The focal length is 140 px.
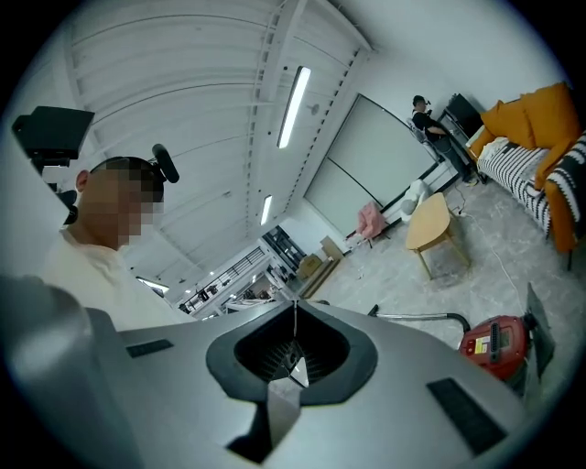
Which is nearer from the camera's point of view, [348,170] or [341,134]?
[341,134]

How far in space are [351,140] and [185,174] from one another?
3.495 m

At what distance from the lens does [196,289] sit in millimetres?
4667

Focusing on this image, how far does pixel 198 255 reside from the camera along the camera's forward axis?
10.144ft

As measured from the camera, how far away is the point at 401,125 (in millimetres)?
1904

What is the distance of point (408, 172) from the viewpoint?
2.340 metres

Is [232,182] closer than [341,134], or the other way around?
[232,182]

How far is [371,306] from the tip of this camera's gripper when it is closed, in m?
1.969

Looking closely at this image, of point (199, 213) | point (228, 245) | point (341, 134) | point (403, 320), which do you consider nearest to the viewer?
point (403, 320)

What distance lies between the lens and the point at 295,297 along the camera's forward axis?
4784 mm

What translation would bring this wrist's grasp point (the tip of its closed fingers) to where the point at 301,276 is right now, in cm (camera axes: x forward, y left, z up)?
(556.0, -39.7, -160.3)

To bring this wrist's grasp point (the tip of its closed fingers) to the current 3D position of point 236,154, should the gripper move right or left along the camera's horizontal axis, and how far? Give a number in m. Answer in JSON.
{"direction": "left", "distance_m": 0.884}

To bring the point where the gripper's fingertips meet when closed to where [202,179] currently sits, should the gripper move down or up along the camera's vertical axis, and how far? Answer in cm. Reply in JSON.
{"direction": "up", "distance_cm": 93.1}

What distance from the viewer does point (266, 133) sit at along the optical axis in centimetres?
182.6

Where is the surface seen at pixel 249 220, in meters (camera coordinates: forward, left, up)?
(3.885, 1.232, 0.468)

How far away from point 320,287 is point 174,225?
12.952 ft

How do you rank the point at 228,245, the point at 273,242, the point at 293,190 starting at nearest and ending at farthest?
the point at 228,245 < the point at 293,190 < the point at 273,242

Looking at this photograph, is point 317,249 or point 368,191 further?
point 317,249

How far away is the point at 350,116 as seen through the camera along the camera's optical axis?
2497 millimetres

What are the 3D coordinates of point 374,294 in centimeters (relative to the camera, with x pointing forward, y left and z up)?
(171.7, -115.4, -81.9)

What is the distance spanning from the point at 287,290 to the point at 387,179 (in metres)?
5.089

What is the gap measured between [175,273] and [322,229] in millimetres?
4650

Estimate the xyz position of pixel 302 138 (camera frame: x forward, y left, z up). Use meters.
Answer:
(2.758, -0.232, 2.211)

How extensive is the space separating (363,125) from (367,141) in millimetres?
374

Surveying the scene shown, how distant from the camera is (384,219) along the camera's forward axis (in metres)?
3.025

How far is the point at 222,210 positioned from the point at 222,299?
13.783 feet

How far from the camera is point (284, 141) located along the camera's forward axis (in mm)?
1939
